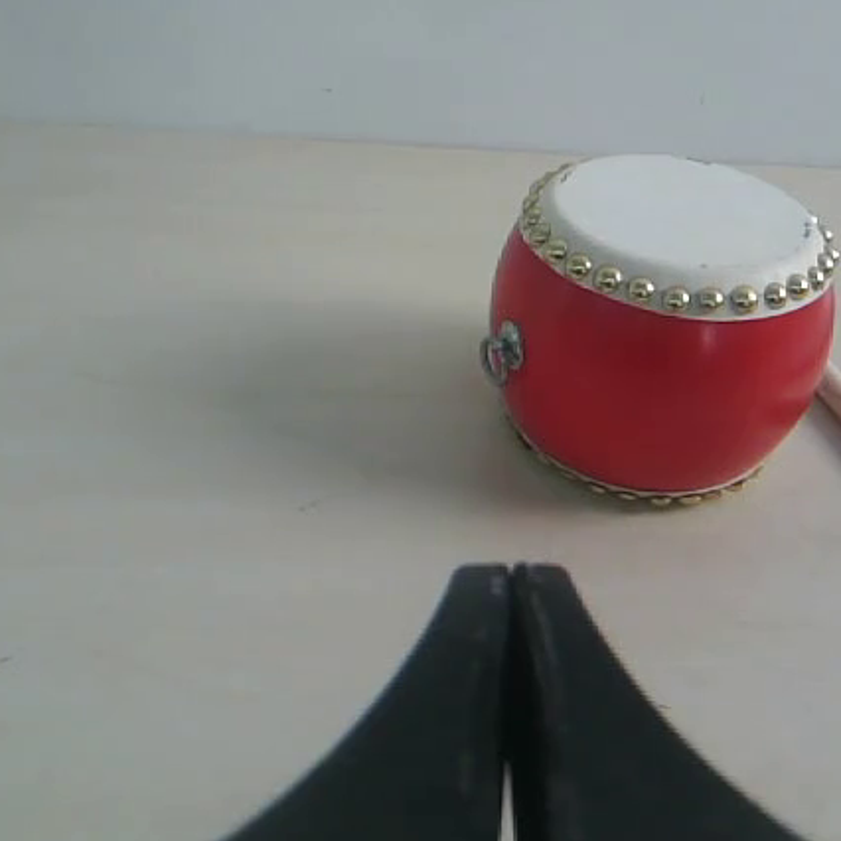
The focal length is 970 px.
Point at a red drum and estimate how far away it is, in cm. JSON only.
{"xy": [656, 350], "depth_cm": 34.5}
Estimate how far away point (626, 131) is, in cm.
69.6
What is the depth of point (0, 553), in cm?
34.7
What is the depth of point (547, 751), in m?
0.077
